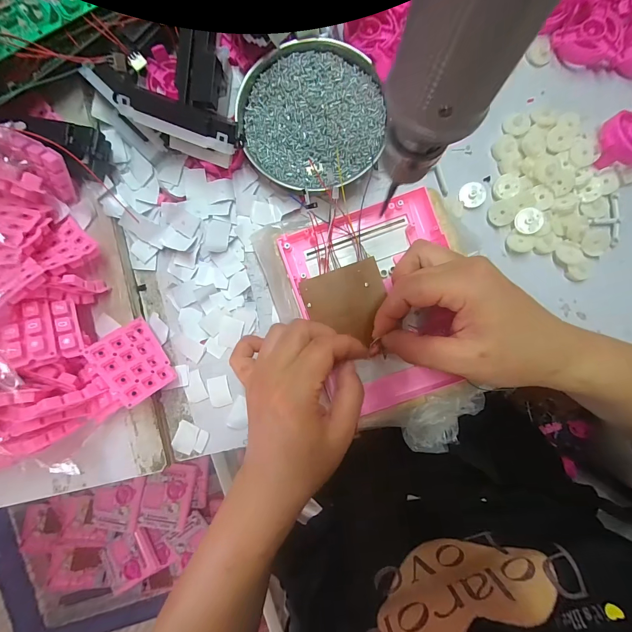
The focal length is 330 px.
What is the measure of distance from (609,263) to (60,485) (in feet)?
1.82

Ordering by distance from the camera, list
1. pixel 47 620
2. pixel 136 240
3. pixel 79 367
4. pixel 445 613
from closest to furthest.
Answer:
pixel 445 613, pixel 79 367, pixel 136 240, pixel 47 620

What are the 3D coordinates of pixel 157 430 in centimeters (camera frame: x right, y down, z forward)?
(-14.7, 10.6, 30.8)

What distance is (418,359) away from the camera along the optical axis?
0.22 m

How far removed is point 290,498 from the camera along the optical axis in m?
0.21

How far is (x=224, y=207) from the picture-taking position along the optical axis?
31.1 centimetres

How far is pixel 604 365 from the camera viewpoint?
0.641 feet

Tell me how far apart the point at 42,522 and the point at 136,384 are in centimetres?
110.7

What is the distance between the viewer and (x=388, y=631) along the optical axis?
0.607ft

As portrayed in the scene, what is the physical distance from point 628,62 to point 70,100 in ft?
1.71

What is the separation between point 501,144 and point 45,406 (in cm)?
44.0

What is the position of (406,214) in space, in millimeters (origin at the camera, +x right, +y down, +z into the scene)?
(78, -87, 287)

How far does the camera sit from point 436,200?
0.923 ft

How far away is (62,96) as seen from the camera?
12.27 inches

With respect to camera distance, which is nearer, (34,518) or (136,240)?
(136,240)

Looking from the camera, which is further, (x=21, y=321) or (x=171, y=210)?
(x=171, y=210)

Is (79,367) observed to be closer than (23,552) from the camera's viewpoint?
Yes

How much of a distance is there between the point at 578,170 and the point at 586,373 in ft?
0.71

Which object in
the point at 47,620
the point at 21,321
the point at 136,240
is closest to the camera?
the point at 21,321

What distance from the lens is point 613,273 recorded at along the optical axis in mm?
311

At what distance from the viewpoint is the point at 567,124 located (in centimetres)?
30.8

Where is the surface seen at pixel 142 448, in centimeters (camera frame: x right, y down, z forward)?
(-16.1, 12.3, 30.9)

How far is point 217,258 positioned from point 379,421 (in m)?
0.21
